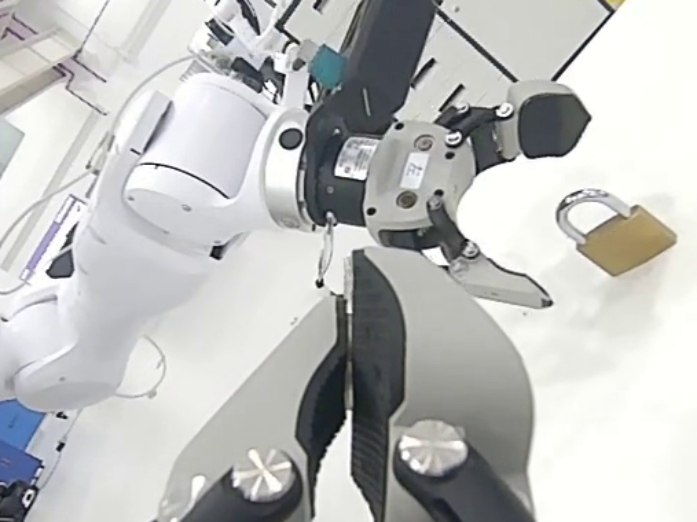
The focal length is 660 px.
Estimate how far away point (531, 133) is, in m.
0.377
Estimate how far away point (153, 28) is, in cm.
600.1
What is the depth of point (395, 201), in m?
0.371
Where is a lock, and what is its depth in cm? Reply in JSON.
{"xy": [631, 236], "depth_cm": 36.7}
